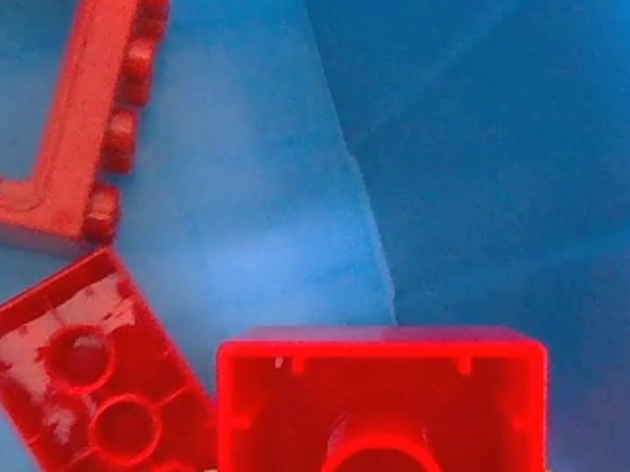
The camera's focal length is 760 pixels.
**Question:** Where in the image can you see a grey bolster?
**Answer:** not in frame

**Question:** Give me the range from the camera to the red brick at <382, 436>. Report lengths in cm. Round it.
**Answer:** 7 cm

